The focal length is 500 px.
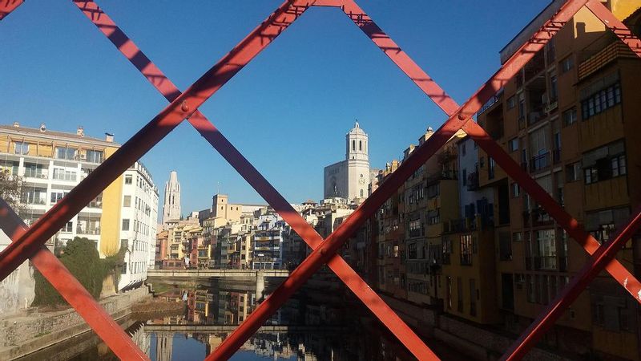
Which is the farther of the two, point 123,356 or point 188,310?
point 188,310

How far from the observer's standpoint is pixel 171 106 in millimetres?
2521

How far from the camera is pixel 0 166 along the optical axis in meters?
41.8

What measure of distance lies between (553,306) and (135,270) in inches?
2197

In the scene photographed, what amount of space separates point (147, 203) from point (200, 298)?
17479 millimetres

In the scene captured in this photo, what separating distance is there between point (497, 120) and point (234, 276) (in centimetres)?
5160

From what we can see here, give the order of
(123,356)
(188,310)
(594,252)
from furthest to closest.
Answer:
(188,310)
(594,252)
(123,356)

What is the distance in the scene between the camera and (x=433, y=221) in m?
32.5

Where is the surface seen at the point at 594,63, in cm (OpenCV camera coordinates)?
(919, -391, 1688)

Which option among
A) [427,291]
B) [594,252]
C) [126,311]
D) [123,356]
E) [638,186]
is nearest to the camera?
[123,356]

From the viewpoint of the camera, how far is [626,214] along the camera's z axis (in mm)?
15562

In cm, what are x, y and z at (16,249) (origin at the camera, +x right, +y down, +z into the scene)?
(-139, 31, 230)

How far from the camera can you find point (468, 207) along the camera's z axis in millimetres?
29391

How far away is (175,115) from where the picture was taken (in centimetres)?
254

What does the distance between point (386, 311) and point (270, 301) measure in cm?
64

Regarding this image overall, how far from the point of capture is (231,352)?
2.53 metres

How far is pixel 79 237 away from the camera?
130 feet

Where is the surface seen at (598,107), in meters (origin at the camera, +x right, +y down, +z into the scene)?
(9.21, -2.40, 16.62)

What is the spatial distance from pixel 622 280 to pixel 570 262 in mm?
16574

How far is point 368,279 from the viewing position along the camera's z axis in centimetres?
4838

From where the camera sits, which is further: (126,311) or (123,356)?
(126,311)

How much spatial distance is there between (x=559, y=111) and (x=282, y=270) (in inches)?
2131

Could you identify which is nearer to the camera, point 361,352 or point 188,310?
point 361,352
